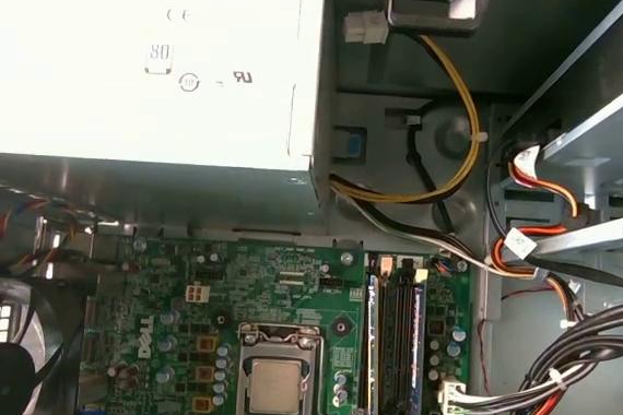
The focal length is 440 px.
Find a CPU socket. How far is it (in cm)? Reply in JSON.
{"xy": [278, 353], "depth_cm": 26.5}
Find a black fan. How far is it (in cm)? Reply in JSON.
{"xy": [42, 311], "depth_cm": 19.9}
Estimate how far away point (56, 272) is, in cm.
22.8
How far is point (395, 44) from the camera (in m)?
0.23
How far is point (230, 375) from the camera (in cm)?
26.5
